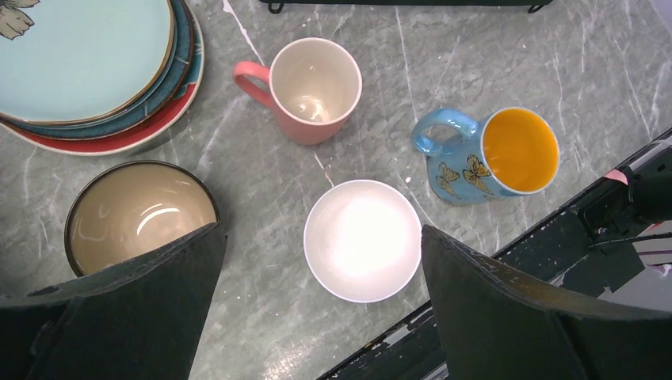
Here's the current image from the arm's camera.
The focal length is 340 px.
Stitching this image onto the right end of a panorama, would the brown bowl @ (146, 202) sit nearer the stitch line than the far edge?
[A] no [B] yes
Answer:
B
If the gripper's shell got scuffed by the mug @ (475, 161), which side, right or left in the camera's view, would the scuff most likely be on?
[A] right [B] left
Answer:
A
